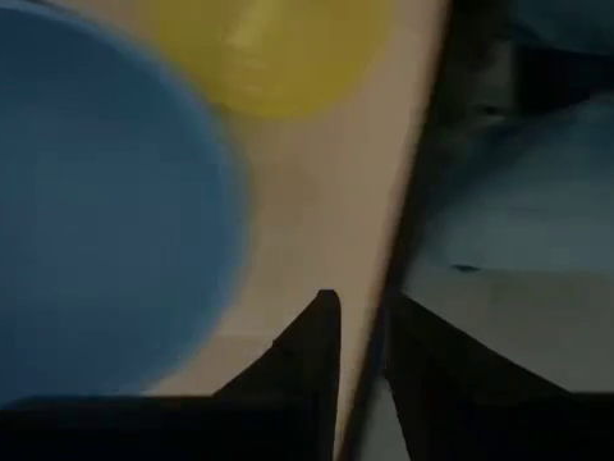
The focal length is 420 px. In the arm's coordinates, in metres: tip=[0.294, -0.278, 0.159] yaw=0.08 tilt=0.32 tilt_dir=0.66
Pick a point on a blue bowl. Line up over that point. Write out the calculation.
Blue bowl: pixel (81, 209)
Where the gripper would land: (277, 224)
Offset right in the picture ≈ -0.110 m
Offset up in the picture ≈ 0.013 m
Picture right, in the arm's axes = (cos(yaw), sin(yaw)) = (cos(0.08), sin(0.08)) = (0.997, 0.080)
Picture up, in the arm's axes = (-sin(yaw), cos(yaw)) = (-0.080, 0.997)
Move = offset right × picture right + offset up × picture up = -0.110 × (0.997, 0.080) + 0.013 × (-0.080, 0.997) = (-0.111, 0.004) m
Goal = tip + move = (0.294, -0.278) + (-0.111, 0.004) = (0.183, -0.274) m
Length of the move = √((-0.111)² + 0.004²) = 0.111 m
Already lined up (within 0.02 m)? 0.111 ≥ 0.02, so no
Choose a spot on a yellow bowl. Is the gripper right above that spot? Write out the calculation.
Yellow bowl: pixel (274, 55)
Where the gripper would land: (277, 224)
Offset right in the picture ≈ 0.000 m
Offset up in the picture ≈ 0.096 m
Picture right, in the arm's axes = (cos(yaw), sin(yaw)) = (cos(0.08), sin(0.08)) = (0.997, 0.080)
Picture up, in the arm's axes = (-sin(yaw), cos(yaw)) = (-0.080, 0.997)
Move = offset right × picture right + offset up × picture up = 0.000 × (0.997, 0.080) + 0.096 × (-0.080, 0.997) = (-0.008, 0.096) m
Goal = tip + move = (0.294, -0.278) + (-0.008, 0.096) = (0.286, -0.182) m
Length of the move = √((-0.008)² + 0.096²) = 0.096 m
Lined up (within 0.02 m)? 0.096 ≥ 0.02, so no
